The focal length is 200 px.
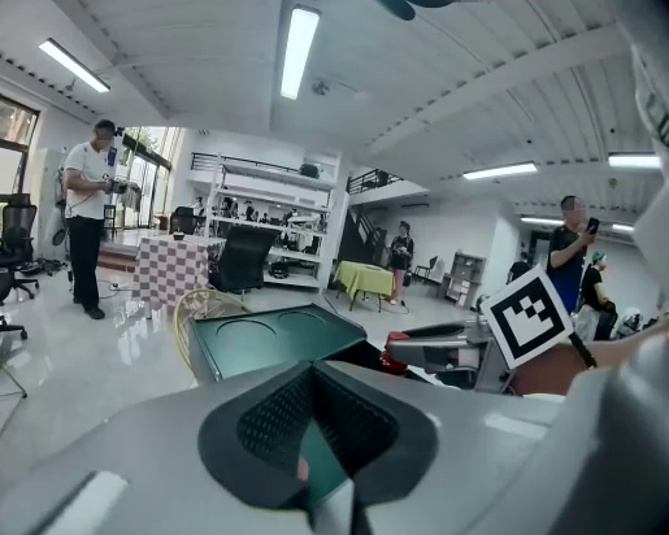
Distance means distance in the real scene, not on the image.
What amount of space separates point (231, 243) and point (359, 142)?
3.255 m

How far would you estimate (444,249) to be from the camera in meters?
5.255

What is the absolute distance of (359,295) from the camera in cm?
389.4

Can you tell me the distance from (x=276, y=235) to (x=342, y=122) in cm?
243.6

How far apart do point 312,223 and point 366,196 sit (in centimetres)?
388.7

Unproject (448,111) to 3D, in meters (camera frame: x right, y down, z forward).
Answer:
(1.366, -1.799, 1.780)

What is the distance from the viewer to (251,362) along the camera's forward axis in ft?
0.650

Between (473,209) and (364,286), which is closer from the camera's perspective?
(364,286)

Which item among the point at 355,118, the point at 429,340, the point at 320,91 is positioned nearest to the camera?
the point at 429,340

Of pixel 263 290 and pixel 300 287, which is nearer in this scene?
pixel 263 290

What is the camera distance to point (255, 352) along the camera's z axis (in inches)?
8.63

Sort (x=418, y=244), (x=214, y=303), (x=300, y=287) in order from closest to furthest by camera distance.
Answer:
1. (x=214, y=303)
2. (x=300, y=287)
3. (x=418, y=244)

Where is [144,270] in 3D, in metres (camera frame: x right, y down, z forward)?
(-1.639, 0.028, 1.262)

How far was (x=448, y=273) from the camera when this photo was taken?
16.895 ft

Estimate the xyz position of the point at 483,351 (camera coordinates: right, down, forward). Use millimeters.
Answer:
(155, 85, 171)

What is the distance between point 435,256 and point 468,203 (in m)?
1.717

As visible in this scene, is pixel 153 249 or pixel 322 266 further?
pixel 322 266

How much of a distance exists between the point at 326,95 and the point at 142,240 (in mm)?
2790

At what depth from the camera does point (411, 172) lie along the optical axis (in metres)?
4.045

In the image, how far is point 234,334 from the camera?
0.241 metres

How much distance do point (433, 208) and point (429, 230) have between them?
67.1 cm

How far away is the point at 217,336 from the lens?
224 mm

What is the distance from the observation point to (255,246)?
66.26 inches
